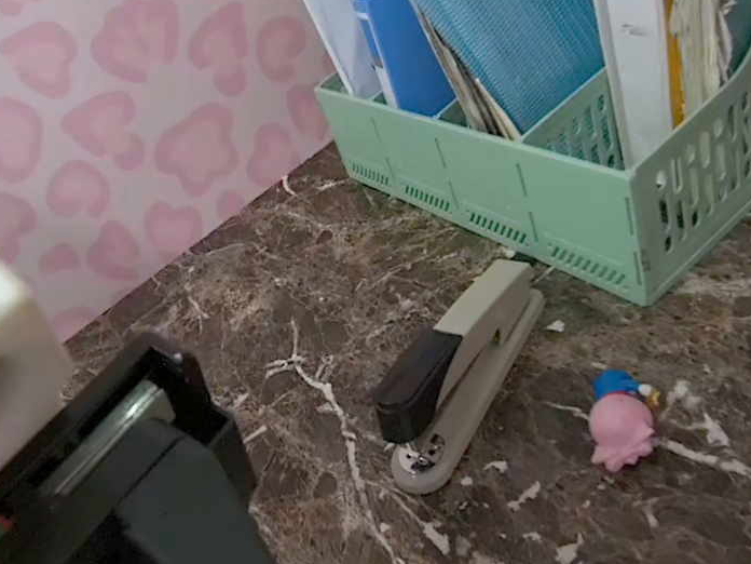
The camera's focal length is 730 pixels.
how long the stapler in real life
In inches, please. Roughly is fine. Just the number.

6

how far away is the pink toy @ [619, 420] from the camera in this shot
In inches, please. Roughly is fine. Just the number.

14

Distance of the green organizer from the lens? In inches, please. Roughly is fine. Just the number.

18

